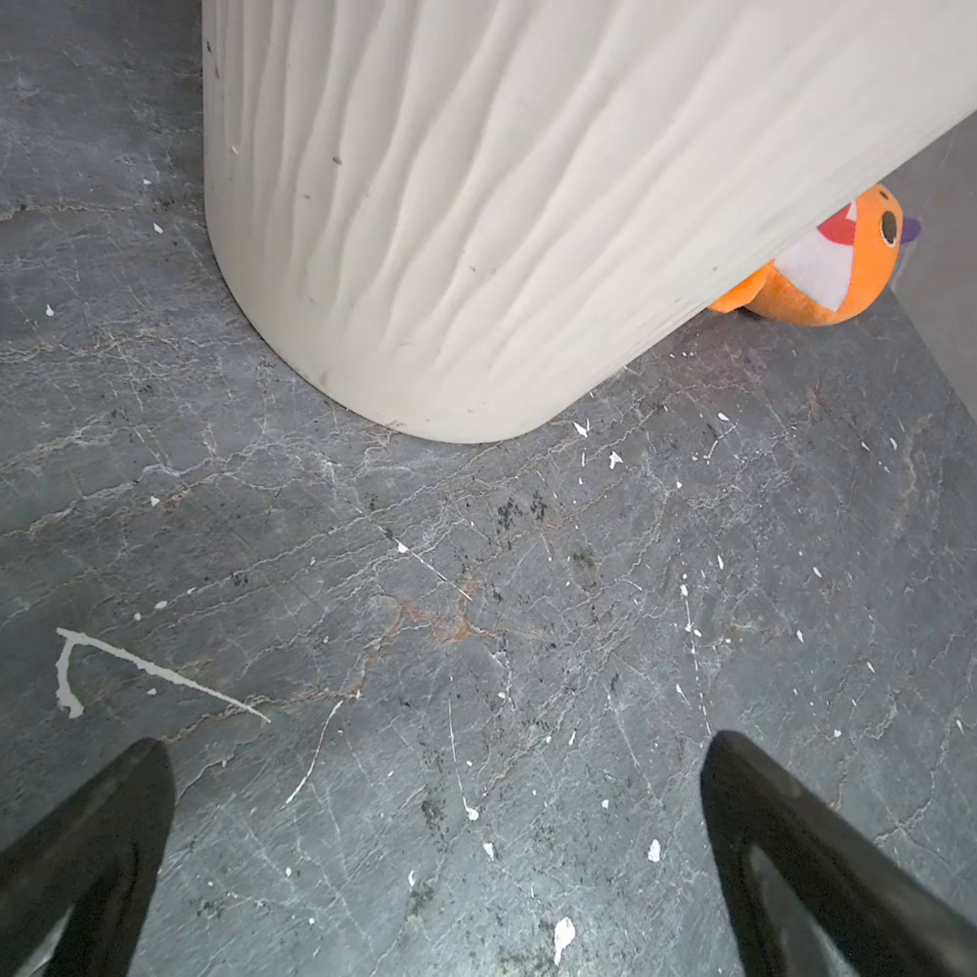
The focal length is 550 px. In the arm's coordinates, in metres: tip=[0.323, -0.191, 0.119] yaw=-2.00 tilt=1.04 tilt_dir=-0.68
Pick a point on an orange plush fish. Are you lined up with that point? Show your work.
Orange plush fish: at (834, 271)
Spot straight below the gripper: (307, 789)
Gap right in the image ≈ 0.292 m
Gap up in the image ≈ 0.272 m
Image right, in the arm's axes = (cos(yaw), sin(yaw)) = (cos(-2.00), sin(-2.00)) = (-0.416, -0.909)
Image up, in the arm's axes = (-sin(yaw), cos(yaw)) = (0.909, -0.416)
Move = gap right · image right + gap up · image up = 0.292 · (-0.416, -0.909) + 0.272 · (0.909, -0.416) = (0.126, -0.379) m
Goal = tip + move = (0.323, -0.191) + (0.126, -0.379) = (0.449, -0.570) m
Distance to move = √(0.126² + (-0.379)²) = 0.399 m
Lined up (within 0.02 m)? 0.399 ≥ 0.02, so no
